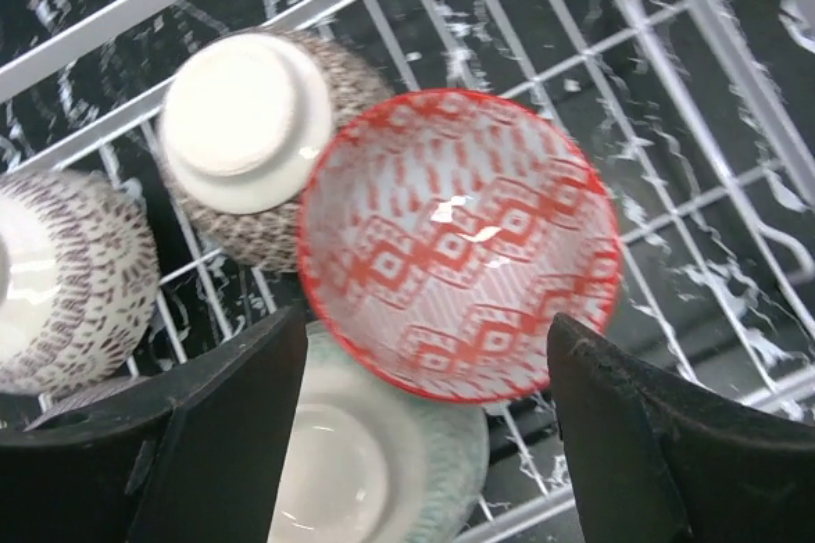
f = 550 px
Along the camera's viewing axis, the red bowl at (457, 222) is 24 centimetres out.
